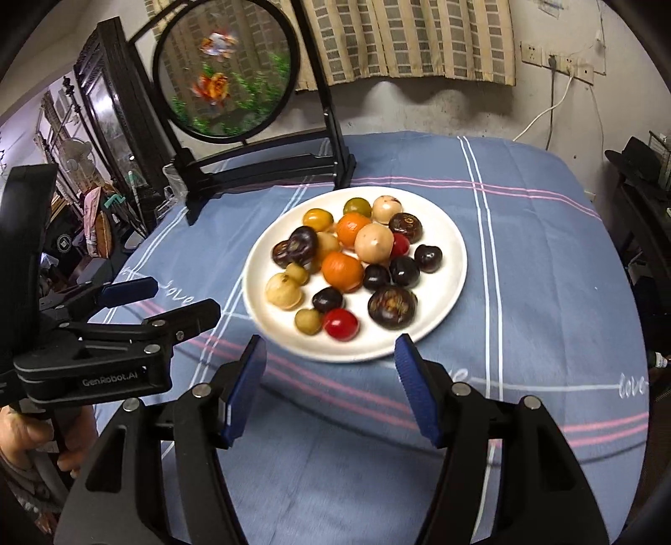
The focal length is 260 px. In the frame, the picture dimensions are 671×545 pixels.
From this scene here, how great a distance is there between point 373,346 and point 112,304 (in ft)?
0.759

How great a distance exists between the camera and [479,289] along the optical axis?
9.37 inches

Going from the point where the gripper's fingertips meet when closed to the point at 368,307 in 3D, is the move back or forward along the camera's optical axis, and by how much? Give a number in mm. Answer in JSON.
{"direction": "forward", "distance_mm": 116}

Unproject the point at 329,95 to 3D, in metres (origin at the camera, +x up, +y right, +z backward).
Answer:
(0.269, -0.004, -0.322)

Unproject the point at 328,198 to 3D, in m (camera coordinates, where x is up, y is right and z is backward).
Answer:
(0.111, -0.006, -0.367)

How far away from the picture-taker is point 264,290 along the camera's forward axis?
299 mm

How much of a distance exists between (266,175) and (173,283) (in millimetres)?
262

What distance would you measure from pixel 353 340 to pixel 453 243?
0.151 metres

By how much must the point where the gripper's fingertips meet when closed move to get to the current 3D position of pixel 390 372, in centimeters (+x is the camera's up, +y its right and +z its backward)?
(-5.3, 5.1, -9.0)

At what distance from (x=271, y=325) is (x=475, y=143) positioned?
0.489 m

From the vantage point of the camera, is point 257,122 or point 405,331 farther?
point 257,122

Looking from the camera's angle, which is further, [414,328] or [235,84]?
[235,84]

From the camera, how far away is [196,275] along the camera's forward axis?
372mm

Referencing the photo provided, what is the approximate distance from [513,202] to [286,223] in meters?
0.330

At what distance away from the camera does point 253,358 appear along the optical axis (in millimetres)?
95

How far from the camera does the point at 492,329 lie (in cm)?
20.9

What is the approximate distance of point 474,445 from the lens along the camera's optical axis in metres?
0.047

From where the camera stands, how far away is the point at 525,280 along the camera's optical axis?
22.3cm

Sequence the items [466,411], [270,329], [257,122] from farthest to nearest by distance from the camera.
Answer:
[257,122] → [270,329] → [466,411]

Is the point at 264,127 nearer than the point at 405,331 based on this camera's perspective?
No

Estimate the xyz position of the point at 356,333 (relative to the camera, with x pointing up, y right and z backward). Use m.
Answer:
(-0.059, 0.024, -0.247)

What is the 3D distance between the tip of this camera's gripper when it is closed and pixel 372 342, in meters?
0.112

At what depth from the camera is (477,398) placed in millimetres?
65

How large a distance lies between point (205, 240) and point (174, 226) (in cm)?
15.4

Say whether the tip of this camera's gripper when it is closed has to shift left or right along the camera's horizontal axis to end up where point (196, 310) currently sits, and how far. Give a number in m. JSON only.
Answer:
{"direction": "left", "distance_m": 0.079}

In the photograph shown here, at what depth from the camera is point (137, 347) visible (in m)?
0.084

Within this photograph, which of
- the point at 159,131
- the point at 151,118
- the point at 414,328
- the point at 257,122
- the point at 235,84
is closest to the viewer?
the point at 414,328
